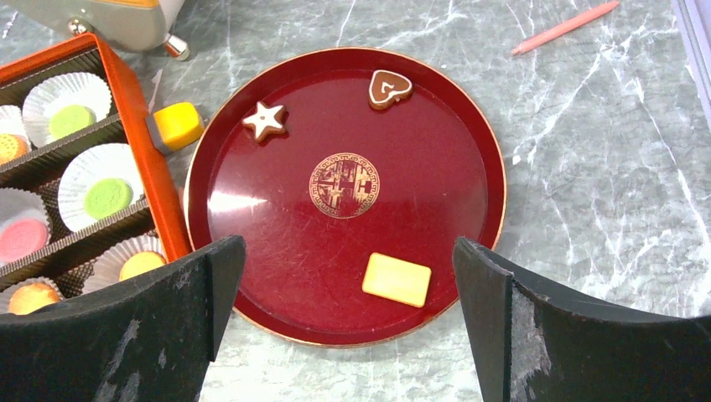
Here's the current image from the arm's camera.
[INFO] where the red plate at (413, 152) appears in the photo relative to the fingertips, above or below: above
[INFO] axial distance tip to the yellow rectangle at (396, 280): 6.9 centimetres
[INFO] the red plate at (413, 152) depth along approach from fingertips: 19.3 centimetres
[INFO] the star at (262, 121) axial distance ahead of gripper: 22.6 centimetres
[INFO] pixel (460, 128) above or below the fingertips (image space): above
